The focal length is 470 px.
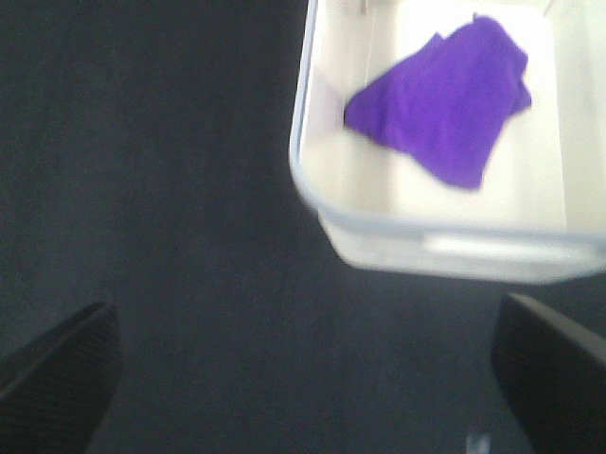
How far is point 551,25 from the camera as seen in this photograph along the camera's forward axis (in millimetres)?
501

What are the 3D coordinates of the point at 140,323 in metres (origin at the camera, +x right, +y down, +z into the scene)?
(-0.152, 0.106, 0.447)

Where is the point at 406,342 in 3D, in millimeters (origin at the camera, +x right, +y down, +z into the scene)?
(93, 118, 426)

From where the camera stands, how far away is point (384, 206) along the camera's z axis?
457 millimetres

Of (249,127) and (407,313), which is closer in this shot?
(407,313)

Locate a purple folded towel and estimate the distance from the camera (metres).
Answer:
(445,100), 0.454 metres

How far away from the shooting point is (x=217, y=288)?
1.486 feet

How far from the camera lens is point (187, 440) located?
0.41m

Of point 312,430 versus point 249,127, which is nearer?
point 312,430

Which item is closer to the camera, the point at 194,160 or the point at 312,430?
the point at 312,430

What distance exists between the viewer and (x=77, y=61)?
1.798 feet

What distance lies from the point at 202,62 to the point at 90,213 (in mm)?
205

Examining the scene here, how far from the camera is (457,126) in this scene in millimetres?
448

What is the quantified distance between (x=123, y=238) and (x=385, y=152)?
0.28 meters

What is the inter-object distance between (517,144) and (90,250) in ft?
1.42

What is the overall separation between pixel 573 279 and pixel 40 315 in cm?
49.4

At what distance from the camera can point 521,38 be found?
50.4 cm

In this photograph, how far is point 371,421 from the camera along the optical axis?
40.7 centimetres
